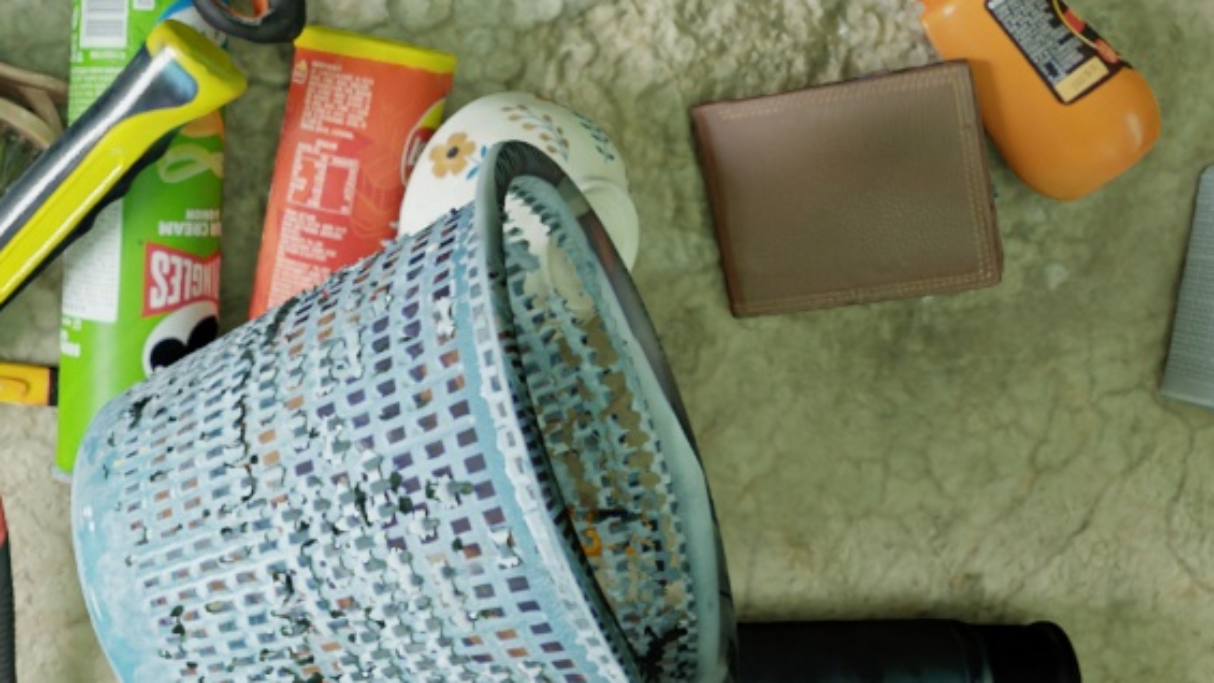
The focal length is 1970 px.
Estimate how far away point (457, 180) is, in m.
0.806
